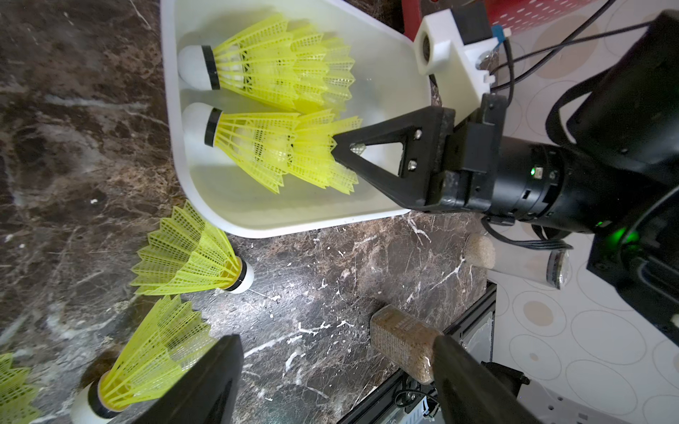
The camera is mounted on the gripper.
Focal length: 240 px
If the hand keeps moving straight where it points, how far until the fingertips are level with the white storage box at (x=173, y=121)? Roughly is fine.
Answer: ~7 centimetres
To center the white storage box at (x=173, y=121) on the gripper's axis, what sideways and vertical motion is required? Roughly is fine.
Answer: 9 centimetres to the left, 7 centimetres up
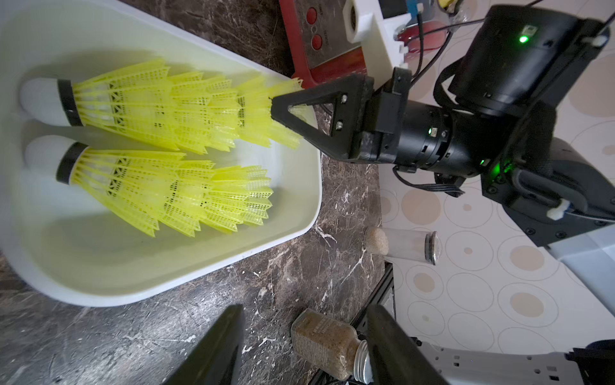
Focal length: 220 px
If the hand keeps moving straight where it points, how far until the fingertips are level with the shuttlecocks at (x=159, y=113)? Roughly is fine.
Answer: ~10 centimetres
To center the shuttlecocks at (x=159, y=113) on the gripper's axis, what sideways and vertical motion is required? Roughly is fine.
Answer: 10 centimetres to the left, 7 centimetres up
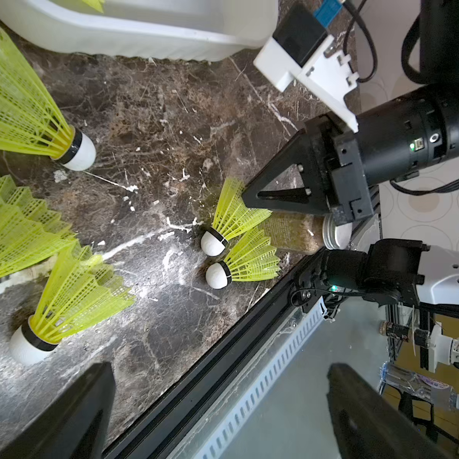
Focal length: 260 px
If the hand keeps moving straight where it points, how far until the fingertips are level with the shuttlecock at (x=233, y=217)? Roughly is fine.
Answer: ~18 centimetres
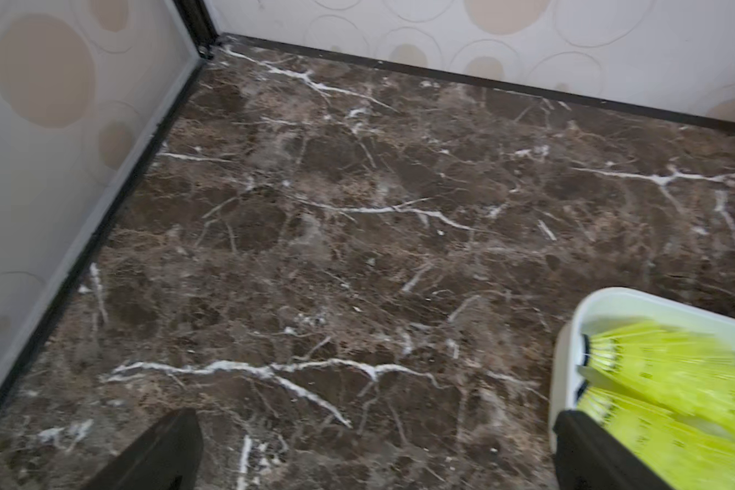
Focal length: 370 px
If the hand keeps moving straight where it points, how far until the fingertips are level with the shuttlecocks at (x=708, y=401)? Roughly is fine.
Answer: ~14 centimetres
